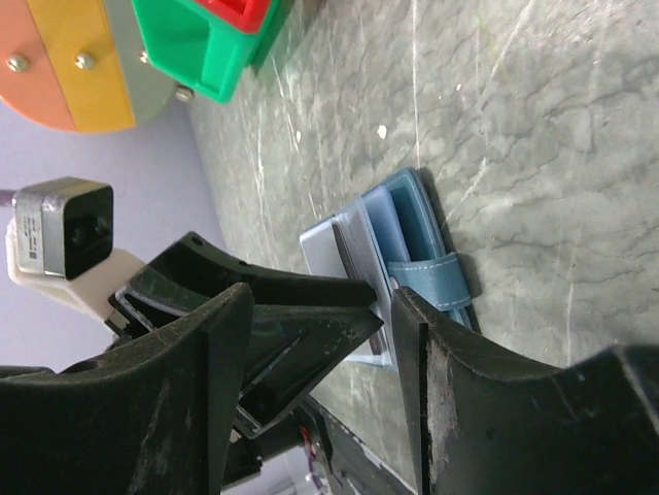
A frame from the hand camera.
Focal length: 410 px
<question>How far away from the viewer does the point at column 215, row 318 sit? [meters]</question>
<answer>0.112 m</answer>
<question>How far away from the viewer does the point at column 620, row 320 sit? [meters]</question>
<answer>0.113 m</answer>
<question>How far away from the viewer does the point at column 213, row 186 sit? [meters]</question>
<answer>0.708 m</answer>
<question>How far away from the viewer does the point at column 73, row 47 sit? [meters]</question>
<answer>0.513 m</answer>
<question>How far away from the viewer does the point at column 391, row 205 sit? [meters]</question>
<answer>0.182 m</answer>
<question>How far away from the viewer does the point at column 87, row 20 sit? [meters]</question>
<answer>0.501 m</answer>
